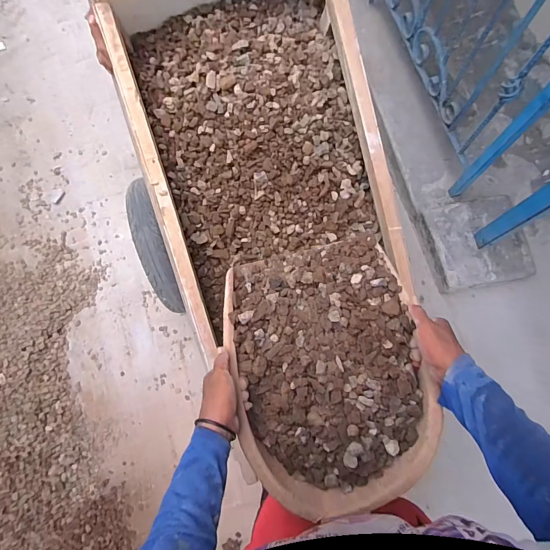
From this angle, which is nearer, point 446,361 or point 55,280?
point 446,361

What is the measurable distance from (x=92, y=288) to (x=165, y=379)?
1.785 ft

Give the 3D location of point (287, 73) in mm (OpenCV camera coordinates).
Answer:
(26, -435, 773)

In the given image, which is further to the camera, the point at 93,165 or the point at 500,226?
the point at 93,165

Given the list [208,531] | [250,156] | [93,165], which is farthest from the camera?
[93,165]

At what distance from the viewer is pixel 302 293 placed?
669 millimetres

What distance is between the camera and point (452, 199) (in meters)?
1.50

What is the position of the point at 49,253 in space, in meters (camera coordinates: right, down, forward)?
(-1.079, -0.102, 1.719)

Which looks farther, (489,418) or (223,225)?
(223,225)

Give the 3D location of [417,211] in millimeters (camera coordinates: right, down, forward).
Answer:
(589, -261, 1481)

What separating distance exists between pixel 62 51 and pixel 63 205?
1029mm

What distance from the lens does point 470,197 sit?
1.50 m

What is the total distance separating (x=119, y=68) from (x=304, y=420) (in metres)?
0.74

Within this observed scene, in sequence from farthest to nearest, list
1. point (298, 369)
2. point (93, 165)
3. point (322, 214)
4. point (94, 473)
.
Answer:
1. point (93, 165)
2. point (94, 473)
3. point (322, 214)
4. point (298, 369)

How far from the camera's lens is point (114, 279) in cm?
162.5

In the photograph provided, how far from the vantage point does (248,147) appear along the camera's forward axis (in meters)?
0.78

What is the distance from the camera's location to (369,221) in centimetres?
89.8

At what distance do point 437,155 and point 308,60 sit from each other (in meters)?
0.98

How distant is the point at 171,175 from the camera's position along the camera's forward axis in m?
0.83

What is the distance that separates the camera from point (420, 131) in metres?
1.56

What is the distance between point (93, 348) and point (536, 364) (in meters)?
1.82

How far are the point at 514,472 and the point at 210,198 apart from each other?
0.72 metres

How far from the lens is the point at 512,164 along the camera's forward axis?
1564mm
